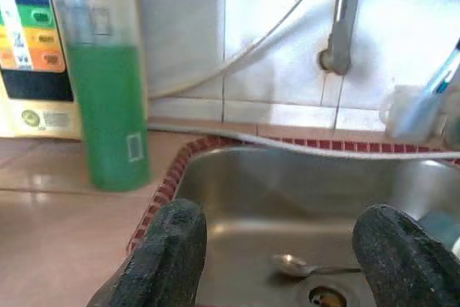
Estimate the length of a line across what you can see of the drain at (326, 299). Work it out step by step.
Actual size ≈ 5.0 cm
Edges: (309, 297), (346, 303)
Apparent size = √((346 - 309)² + (303 - 297)²) = 37 px
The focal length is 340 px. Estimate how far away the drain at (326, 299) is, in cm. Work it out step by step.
Distance = focal length × actual size / apparent size = 340 × 5.0 / 37 = 45.9 cm
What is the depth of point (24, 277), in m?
0.224
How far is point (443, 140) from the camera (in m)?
0.516
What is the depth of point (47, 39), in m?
0.335
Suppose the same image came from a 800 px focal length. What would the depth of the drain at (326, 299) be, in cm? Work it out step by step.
Distance = focal length × actual size / apparent size = 800 × 5.0 / 37 = 108.1 cm
